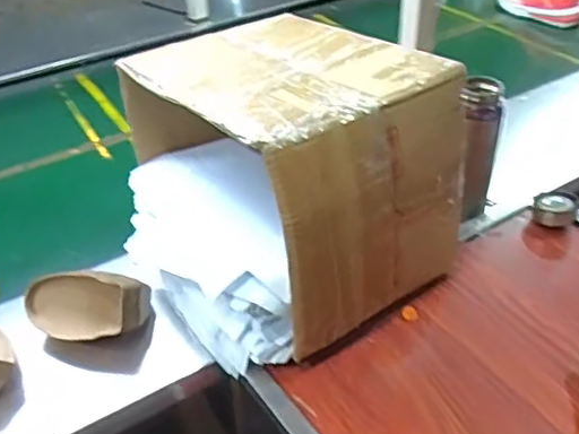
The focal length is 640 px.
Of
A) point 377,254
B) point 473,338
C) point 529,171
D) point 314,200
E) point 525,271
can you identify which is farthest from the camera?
point 529,171

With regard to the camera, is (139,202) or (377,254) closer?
(377,254)

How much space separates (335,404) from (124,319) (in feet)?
0.93

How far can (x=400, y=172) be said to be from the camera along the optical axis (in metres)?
0.71

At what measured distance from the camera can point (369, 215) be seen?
694mm

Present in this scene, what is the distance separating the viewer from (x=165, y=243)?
935mm

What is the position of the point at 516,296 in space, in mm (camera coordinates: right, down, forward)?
(307, 108, 860)

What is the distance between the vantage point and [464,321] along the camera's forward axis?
32.49 inches

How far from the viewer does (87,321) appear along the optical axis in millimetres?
809

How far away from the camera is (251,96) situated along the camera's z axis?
70.8cm

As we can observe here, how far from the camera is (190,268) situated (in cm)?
92.1

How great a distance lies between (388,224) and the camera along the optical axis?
72.6 cm

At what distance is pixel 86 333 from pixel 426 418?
43.1cm

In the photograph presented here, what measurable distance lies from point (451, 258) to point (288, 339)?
0.26m

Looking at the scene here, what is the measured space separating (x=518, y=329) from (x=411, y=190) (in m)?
0.25

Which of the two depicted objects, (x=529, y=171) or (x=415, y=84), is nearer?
(x=415, y=84)

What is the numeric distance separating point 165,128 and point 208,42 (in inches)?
5.46

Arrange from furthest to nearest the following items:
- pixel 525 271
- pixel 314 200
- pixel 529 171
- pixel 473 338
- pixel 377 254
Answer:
pixel 529 171, pixel 525 271, pixel 473 338, pixel 377 254, pixel 314 200

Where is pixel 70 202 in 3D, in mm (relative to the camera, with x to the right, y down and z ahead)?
(-400, -26, 1167)

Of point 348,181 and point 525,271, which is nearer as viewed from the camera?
point 348,181

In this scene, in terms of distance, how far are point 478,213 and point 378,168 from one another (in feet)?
1.19

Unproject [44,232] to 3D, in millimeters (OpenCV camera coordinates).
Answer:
(-424, 26, 1106)

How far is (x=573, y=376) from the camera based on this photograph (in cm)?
74.7
